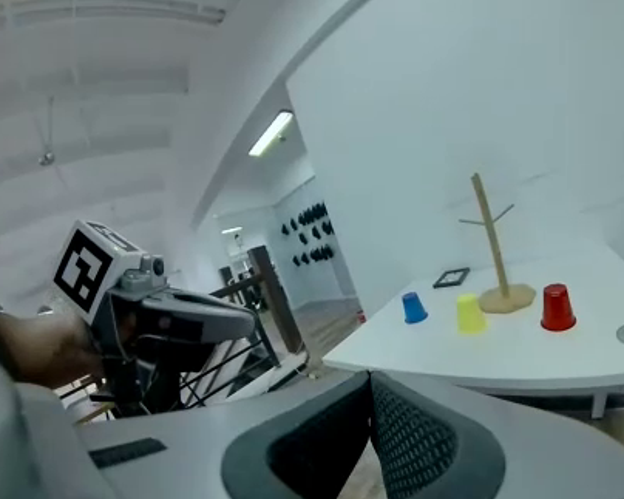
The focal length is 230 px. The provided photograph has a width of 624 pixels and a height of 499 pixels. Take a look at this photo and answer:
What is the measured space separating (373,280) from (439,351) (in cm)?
79.3

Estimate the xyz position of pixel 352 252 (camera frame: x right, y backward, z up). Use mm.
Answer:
(224, -1275, -16)

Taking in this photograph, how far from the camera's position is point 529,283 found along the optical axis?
467 millimetres

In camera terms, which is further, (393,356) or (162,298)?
(393,356)

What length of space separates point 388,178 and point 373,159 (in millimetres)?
121

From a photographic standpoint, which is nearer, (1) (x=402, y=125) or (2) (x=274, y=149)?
(1) (x=402, y=125)

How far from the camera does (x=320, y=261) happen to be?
14.795ft

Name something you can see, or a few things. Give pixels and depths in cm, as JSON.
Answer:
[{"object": "tree", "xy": [493, 251], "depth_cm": 46.5}]

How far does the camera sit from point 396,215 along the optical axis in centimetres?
100.6

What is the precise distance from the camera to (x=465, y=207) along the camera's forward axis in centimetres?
75.2

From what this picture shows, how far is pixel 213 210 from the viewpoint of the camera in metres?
4.614

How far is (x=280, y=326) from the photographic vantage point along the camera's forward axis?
2330mm

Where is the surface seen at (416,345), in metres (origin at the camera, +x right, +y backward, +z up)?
(0.243, -0.491, -0.234)

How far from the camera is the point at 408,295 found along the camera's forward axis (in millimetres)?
621

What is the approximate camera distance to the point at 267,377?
214.3 centimetres

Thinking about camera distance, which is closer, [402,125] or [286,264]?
[402,125]

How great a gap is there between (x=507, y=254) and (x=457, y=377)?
1.995 ft

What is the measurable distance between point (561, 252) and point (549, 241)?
6.0cm
